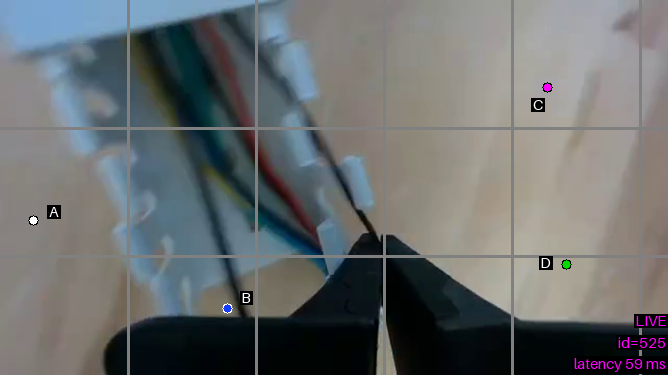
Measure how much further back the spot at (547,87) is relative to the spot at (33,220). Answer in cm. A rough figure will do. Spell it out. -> Six centimetres
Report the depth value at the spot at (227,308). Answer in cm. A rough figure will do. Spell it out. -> Thirteen centimetres
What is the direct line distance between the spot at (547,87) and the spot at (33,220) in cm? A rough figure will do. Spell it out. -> Twenty-two centimetres
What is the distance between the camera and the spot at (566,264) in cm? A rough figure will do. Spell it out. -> Nineteen centimetres
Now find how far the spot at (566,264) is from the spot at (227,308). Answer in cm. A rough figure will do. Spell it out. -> Eighteen centimetres
